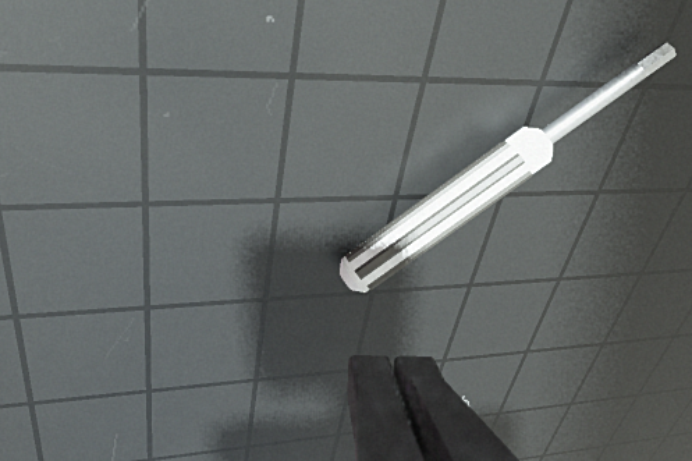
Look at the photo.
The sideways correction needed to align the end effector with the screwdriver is 37 millimeters to the right.
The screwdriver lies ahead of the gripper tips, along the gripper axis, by 68 millimeters.
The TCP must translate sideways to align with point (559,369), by 98 millimeters to the right.
